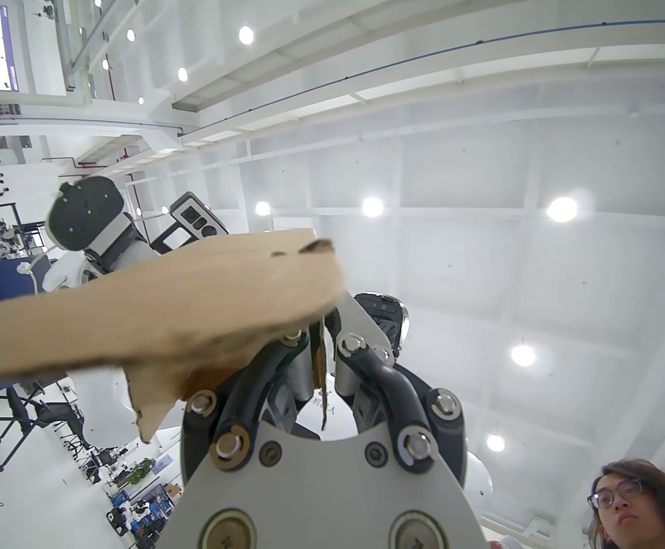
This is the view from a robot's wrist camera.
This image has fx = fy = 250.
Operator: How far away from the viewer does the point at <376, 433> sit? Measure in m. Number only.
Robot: 0.064
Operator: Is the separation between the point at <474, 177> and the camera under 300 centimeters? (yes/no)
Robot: No
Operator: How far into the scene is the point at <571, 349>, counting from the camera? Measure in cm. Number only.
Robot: 446.9
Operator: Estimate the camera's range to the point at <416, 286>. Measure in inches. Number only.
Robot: 221.3
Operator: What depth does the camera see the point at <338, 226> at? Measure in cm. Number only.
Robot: 609.2
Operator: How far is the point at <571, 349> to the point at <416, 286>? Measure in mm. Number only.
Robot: 3139
